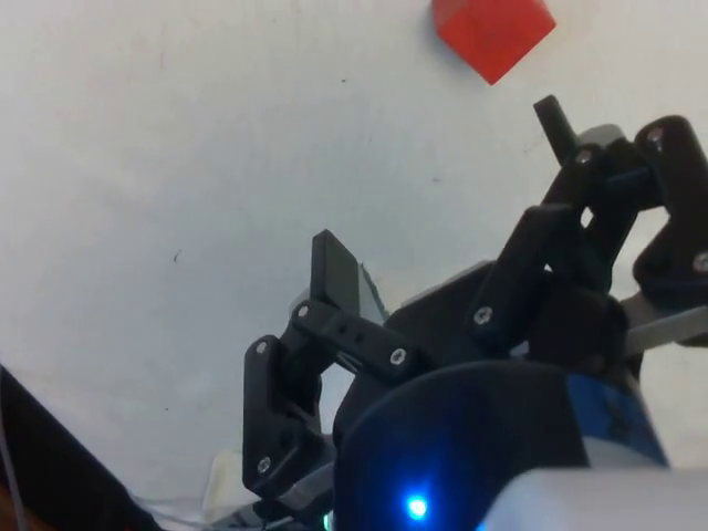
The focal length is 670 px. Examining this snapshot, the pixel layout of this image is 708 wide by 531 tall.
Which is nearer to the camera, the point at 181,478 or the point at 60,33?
the point at 60,33

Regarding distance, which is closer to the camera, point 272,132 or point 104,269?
point 272,132

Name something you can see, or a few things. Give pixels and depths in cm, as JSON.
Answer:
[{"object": "cube", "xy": [492, 33], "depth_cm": 38.5}]

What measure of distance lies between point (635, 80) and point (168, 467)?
62.9 cm

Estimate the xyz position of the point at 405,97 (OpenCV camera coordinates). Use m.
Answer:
(0.034, -0.124, 0.467)

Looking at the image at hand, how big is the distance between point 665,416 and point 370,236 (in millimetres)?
382

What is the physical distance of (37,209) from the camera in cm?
54.0

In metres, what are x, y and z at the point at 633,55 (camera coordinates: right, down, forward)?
(0.181, -0.145, 0.443)

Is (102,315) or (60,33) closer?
(60,33)

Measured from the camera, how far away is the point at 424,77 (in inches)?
18.00

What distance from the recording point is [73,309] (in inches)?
24.19

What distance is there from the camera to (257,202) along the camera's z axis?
530 mm

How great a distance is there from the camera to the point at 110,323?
625 millimetres

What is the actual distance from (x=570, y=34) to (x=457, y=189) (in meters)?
0.134

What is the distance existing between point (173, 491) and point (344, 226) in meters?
0.460

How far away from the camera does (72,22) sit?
0.438 metres

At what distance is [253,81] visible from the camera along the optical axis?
1.515 feet

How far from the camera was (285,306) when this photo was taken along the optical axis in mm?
605
